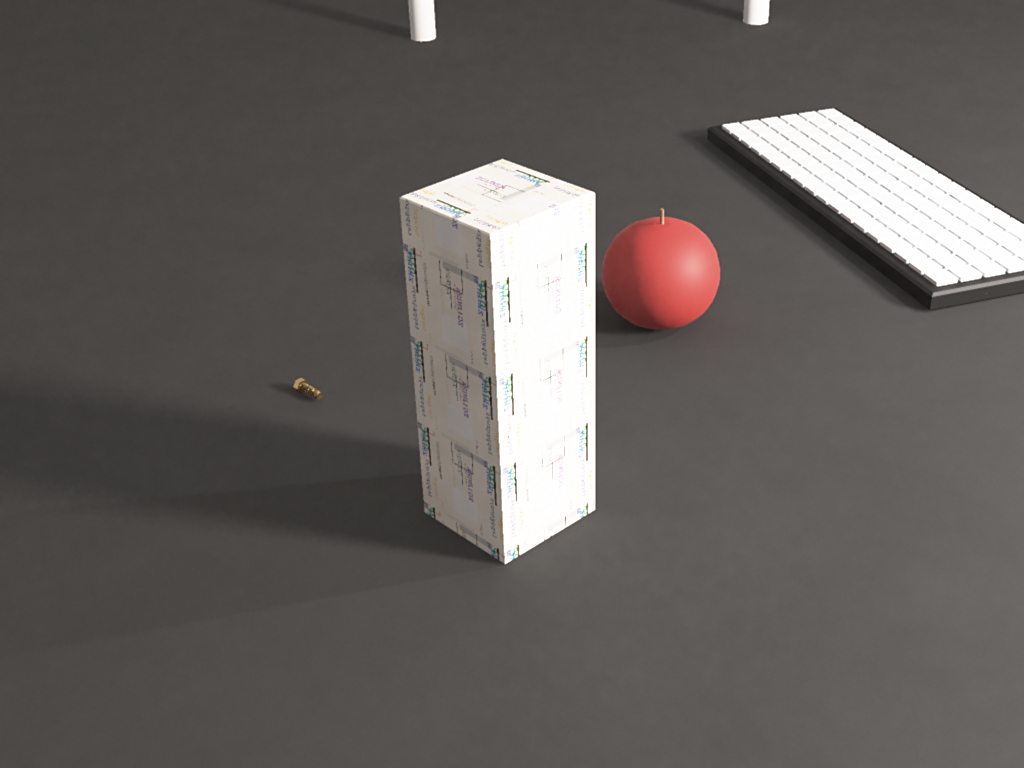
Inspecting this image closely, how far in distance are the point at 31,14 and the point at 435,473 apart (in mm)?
1214

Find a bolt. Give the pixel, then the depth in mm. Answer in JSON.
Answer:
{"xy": [304, 387], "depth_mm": 844}

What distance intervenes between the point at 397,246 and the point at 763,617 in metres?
0.490

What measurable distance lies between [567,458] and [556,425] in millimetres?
25

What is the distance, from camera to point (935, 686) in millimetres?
607

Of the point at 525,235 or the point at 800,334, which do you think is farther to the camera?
the point at 800,334

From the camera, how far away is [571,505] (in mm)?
714

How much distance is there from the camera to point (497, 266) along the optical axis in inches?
23.94

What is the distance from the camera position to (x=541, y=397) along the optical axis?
0.664 meters

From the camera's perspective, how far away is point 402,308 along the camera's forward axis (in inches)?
37.21

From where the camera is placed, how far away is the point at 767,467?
761mm

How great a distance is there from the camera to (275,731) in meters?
0.596

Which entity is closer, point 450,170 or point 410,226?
point 410,226

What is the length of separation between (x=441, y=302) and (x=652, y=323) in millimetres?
268

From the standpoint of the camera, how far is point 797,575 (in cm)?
67.8

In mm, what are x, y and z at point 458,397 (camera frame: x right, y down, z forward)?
(-27, 7, 666)

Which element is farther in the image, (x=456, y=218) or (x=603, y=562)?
(x=603, y=562)

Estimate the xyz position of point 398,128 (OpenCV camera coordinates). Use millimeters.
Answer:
(-107, -241, 1265)
